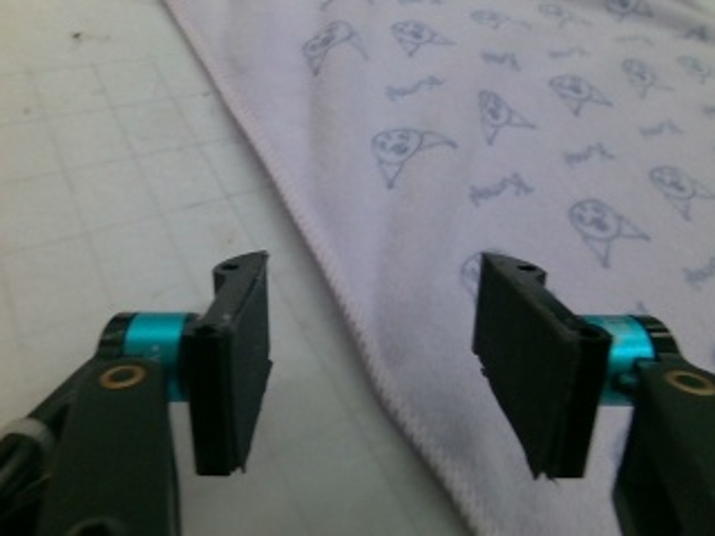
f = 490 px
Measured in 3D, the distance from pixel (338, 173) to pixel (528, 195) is 7.1 centimeters.
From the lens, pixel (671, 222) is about 19.2 centimeters away.
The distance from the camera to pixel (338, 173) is 16.0 centimeters.
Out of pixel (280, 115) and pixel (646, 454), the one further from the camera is pixel (280, 115).
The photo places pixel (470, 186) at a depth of 17.4 centimeters.
